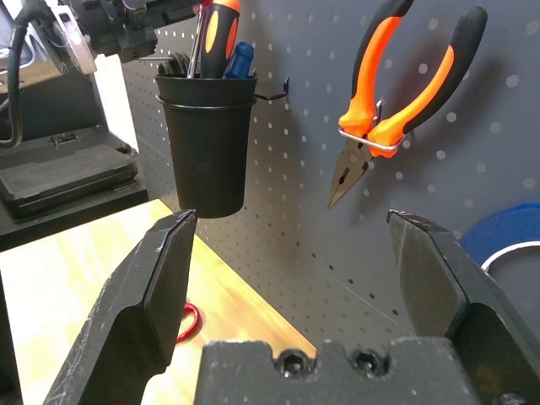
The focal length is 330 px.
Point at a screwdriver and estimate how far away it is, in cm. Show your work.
Position in the image: (220, 35)
Edge pixels: (205, 36), (235, 42)
Span in the image = √((235 - 205)² + (42 - 36)²) = 31 px
Real span ≈ 2.4 cm
Depth = focal length × real span / span in the image = 330 × 2.4 / 31 = 25.5 cm
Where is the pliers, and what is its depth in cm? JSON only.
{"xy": [372, 138], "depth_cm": 21.4}
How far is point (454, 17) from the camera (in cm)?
18.5
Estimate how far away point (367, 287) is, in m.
0.31
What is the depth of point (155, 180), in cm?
70.0
